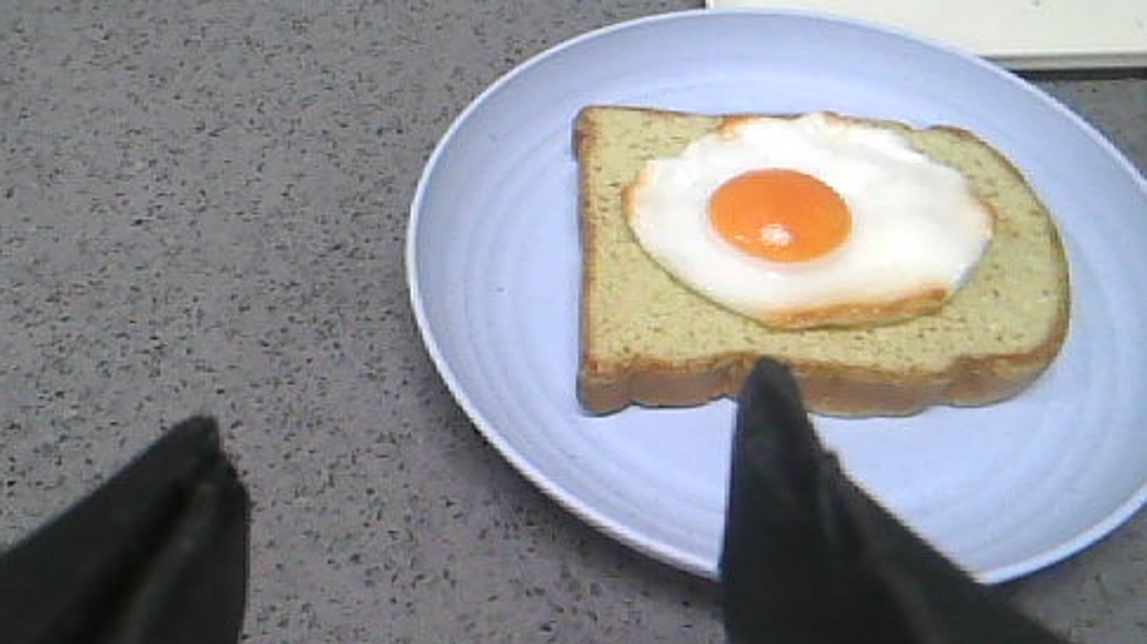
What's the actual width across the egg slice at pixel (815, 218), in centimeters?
I'd say 10.7 centimeters.
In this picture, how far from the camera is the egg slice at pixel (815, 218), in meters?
Approximately 0.342 meters.
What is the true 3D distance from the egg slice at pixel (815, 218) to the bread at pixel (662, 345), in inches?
It's about 2.4 inches.
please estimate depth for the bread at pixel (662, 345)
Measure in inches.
12.8 inches from the camera.
